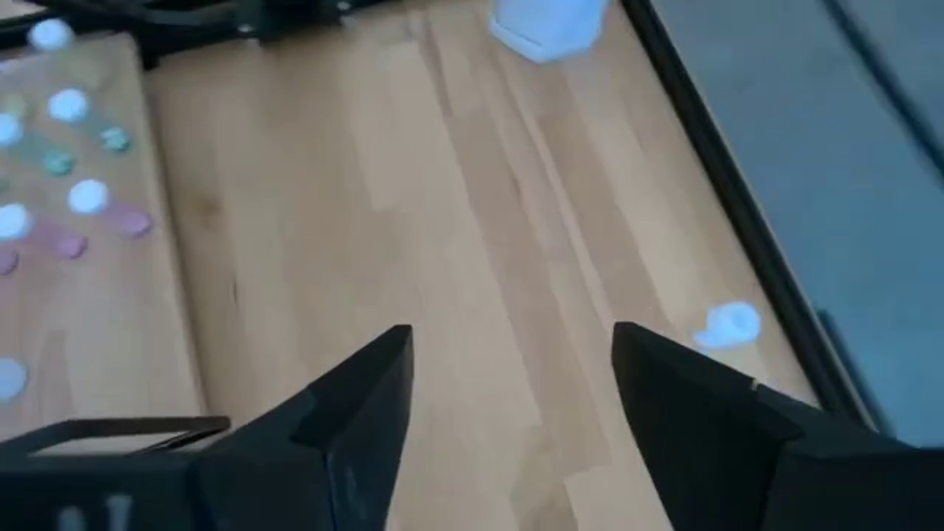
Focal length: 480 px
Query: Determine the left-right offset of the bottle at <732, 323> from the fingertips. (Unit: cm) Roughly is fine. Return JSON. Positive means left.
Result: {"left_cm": -20}
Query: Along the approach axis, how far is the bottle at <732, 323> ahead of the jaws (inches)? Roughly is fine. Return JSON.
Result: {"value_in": 10}
